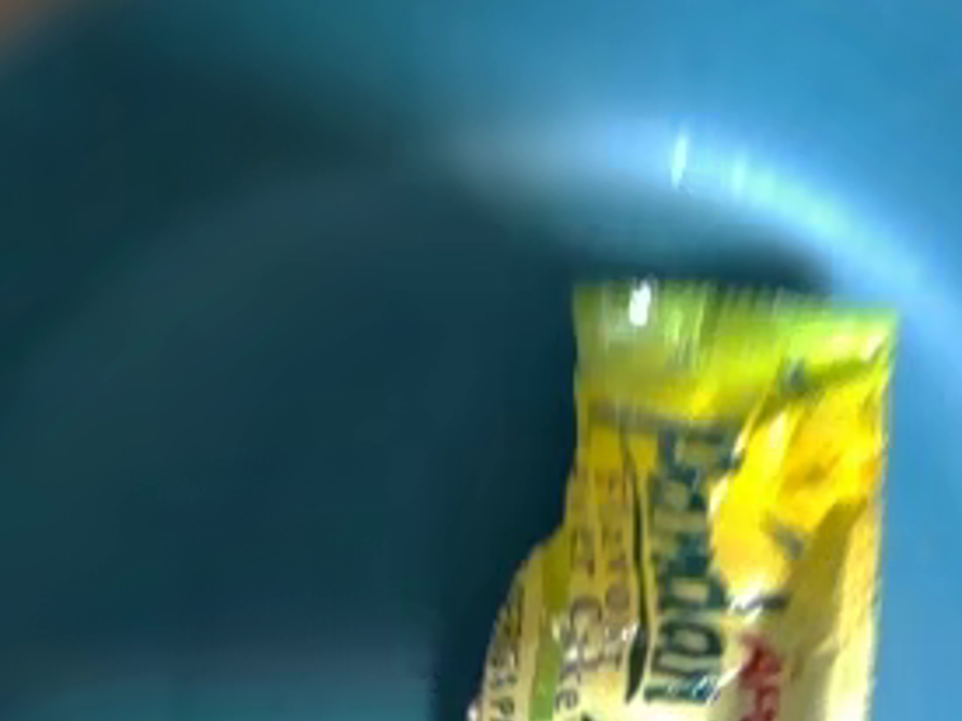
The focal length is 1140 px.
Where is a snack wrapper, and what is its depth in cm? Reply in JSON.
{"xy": [666, 715], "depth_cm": 13.6}
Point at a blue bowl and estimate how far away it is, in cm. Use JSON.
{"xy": [99, 456], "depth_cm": 14.5}
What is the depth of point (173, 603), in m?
0.148
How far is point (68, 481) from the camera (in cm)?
14.3
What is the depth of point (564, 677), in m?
0.136
